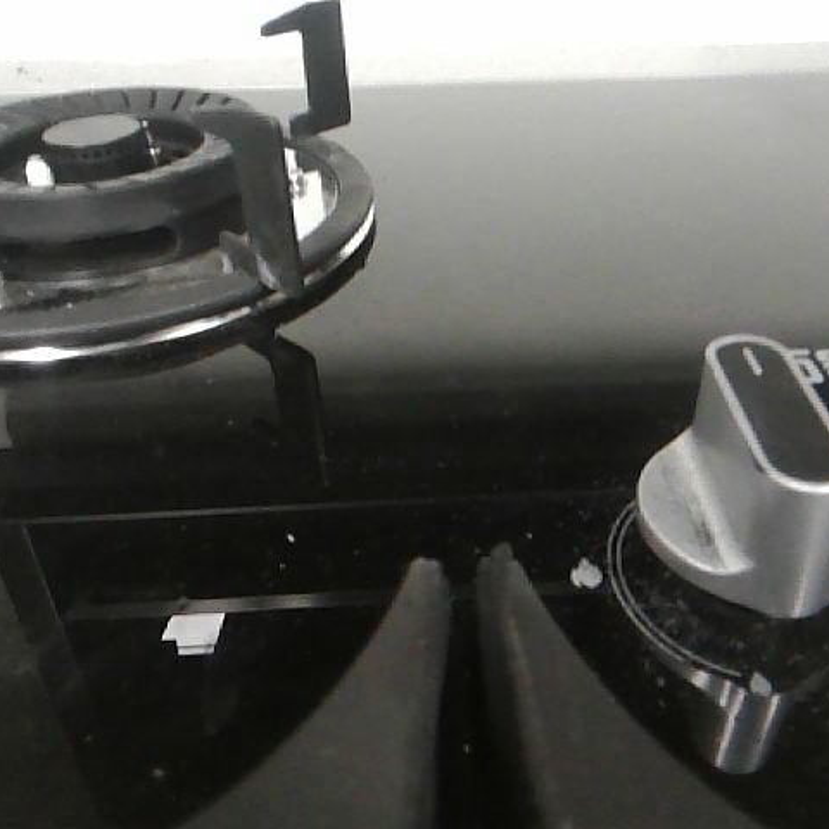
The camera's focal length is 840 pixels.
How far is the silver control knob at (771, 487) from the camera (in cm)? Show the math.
Actual size ≈ 3.8 cm
Edge pixels: (716, 595), (818, 399)
Size in the image = √((818 - 716)² + (595 - 399)²) = 221 px
Depth = focal length × actual size / size in the image = 840 × 3.8 / 221 = 14.4 cm
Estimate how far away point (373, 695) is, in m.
0.077
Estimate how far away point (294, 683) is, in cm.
14.8
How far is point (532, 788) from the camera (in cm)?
6.6
